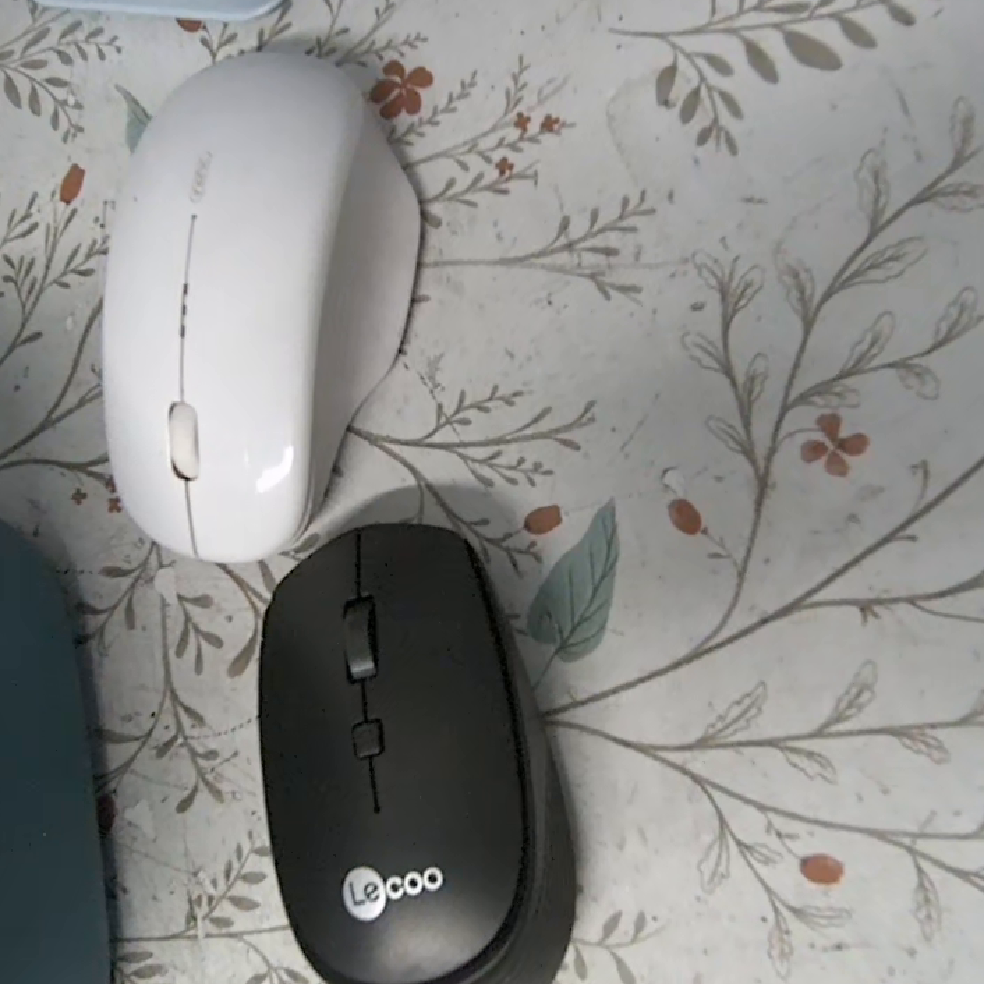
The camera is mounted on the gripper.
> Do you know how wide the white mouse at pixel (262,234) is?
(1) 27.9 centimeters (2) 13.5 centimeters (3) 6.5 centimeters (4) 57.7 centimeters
3
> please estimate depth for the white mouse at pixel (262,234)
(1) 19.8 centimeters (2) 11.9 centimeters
1
